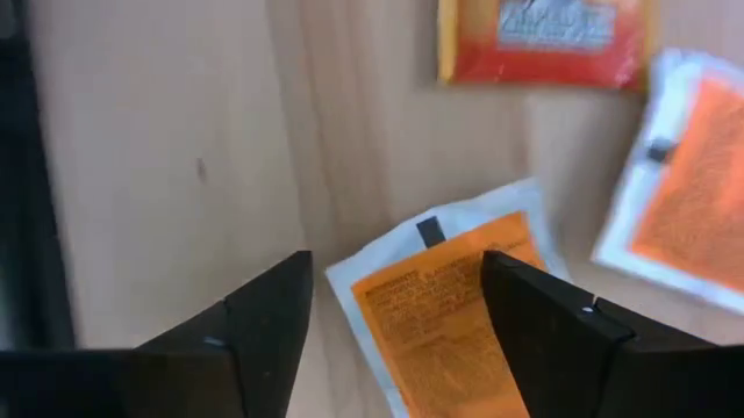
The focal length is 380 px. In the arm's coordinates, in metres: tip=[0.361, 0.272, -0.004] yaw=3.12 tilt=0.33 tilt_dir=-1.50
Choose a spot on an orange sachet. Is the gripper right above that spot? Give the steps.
Orange sachet: at (448, 319)
Going straight down, the gripper lands at: (406, 272)
Gap right in the picture: about 0.011 m
Gap up in the picture: about -0.013 m
Picture right, in the arm's axes = (cos(yaw), sin(yaw)) = (cos(3.12), sin(3.12)) = (-1.000, 0.022)
Picture up, in the arm's axes = (-sin(yaw), cos(yaw)) = (-0.022, -1.000)
Move = gap right * picture right + gap up * picture up = 0.011 * (-1.000, 0.022) + (-0.013) * (-0.022, -1.000) = (-0.011, 0.013) m
Target = tip + move = (0.361, 0.272) + (-0.011, 0.013) = (0.350, 0.285) m
Distance to move = sqrt((-0.011)^2 + 0.013^2) = 0.017 m
Lined up (within 0.02 m)? 0.017 < 0.02, so yes
